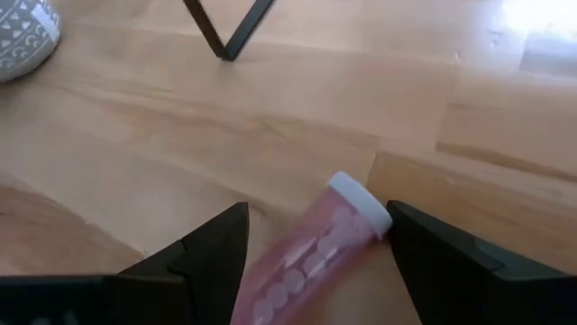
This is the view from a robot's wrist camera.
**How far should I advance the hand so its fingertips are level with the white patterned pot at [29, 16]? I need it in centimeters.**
around 14.9 centimeters

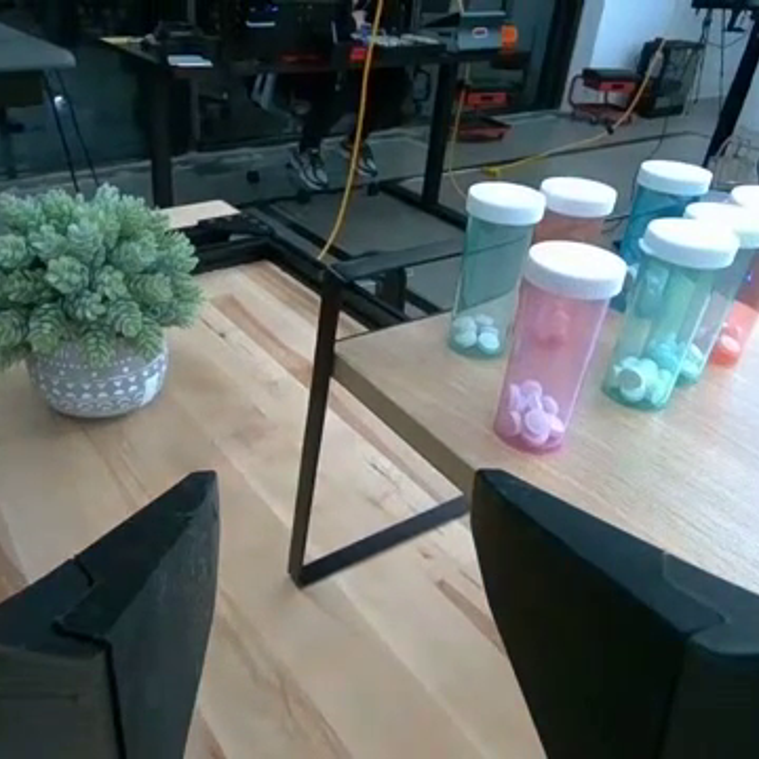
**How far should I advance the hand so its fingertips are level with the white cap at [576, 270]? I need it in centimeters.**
around 8.4 centimeters

